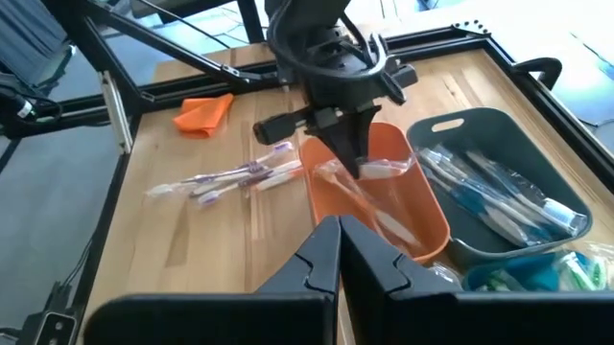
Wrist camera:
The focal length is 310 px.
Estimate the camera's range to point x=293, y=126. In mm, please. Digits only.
300

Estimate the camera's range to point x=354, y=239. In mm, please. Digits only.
84

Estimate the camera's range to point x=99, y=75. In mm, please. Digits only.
561

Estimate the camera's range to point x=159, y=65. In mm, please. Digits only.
736

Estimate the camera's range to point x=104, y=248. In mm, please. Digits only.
465

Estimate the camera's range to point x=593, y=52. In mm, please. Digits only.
1861

